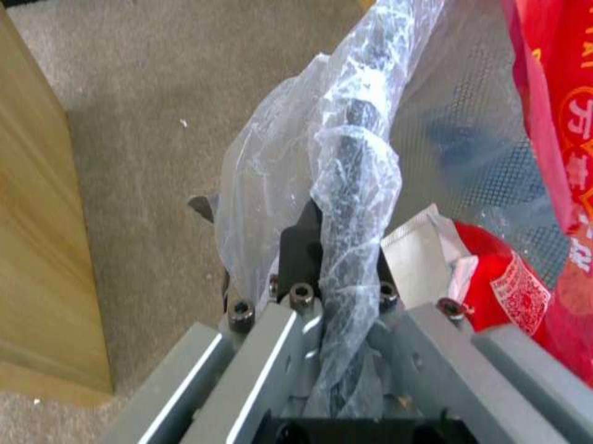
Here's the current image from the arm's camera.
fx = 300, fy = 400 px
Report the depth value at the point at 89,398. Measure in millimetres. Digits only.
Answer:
329
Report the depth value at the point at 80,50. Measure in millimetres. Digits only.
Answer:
543
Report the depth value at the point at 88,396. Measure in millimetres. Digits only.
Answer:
324
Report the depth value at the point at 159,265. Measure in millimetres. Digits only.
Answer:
422
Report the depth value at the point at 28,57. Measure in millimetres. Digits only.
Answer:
407
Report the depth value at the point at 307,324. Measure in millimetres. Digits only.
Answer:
99
